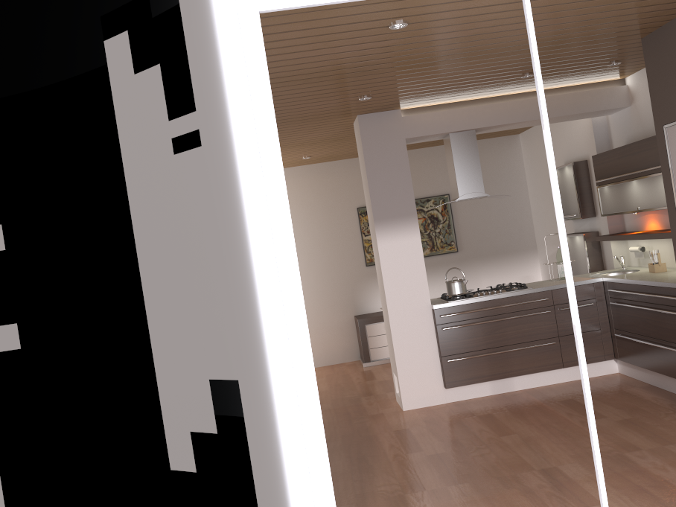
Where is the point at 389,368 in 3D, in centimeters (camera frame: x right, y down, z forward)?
(62, 139, 798)

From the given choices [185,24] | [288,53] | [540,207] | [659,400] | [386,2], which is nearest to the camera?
[185,24]

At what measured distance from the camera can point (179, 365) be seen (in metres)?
2.43

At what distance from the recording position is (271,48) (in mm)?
3656

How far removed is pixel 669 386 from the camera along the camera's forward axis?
5.25 meters

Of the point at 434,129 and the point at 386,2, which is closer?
the point at 386,2

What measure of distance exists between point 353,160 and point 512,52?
4465mm

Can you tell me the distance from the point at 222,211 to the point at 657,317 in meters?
4.07

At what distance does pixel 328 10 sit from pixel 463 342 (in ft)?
11.7

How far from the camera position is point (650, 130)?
230 inches

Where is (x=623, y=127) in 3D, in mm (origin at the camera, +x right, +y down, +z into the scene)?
(2744, -1209, 6295)

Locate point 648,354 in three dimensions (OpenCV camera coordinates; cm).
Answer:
(255, 83, 540)

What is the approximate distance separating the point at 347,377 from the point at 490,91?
3.80 meters

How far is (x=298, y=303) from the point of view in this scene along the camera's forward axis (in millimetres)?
2487

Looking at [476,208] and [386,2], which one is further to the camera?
[476,208]

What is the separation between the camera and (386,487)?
166 inches

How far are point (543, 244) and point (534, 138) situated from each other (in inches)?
55.5

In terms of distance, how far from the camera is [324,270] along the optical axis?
29.1ft

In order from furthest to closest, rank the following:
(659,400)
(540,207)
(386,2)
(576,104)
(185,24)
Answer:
(540,207), (576,104), (659,400), (386,2), (185,24)

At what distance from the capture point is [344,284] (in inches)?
350

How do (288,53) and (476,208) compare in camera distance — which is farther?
(476,208)

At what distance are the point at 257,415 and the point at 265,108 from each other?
1145mm

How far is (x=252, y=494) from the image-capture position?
245cm
